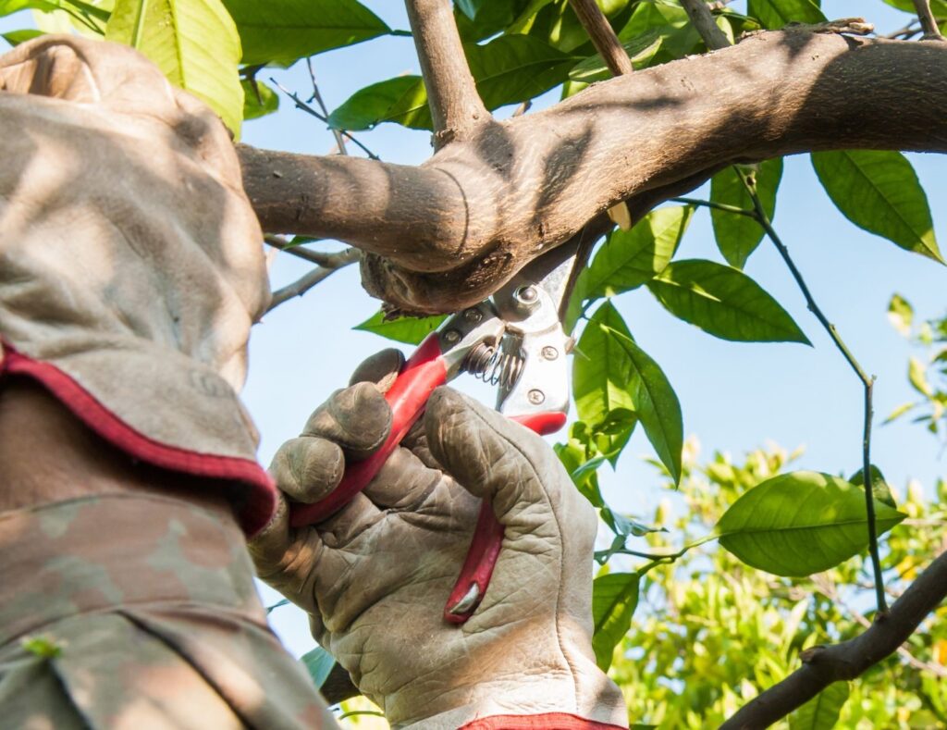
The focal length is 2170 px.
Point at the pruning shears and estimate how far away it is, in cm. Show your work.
Position in the image: (498, 360)
Opposite edges: (444, 618), (572, 241)
Size in the image = sqrt((572 - 444)**2 + (618 - 241)**2) = 398 px
Physical size ~ 16.9 cm
Distance = focal length * physical size / size in the image = 2170 * 16.9 / 398 = 92.1 cm
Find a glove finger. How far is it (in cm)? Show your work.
Position in the image: (499, 463)
Opposite edges: (429, 401), (573, 520)
Size in the image = sqrt((573 - 429)**2 + (520 - 401)**2) = 187 px
Physical size ~ 7.5 cm
Distance = focal length * physical size / size in the image = 2170 * 7.5 / 187 = 87.0 cm
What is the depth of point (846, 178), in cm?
111.8
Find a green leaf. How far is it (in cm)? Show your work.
Position in the image: (801, 523)
Opposite edges: (718, 532), (905, 515)
Size in the image = sqrt((905 - 718)**2 + (532 - 515)**2) = 188 px
Physical size ~ 9.2 cm
Distance = focal length * physical size / size in the image = 2170 * 9.2 / 188 = 106.2 cm
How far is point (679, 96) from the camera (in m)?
0.90
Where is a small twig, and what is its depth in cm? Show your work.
Position in the image: (854, 366)
Opposite edges: (740, 173), (883, 612)
Size in the image = sqrt((883 - 740)**2 + (612 - 173)**2) = 462 px
Physical size ~ 23.1 cm
Distance = focal length * physical size / size in the image = 2170 * 23.1 / 462 = 108.5 cm
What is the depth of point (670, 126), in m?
0.89
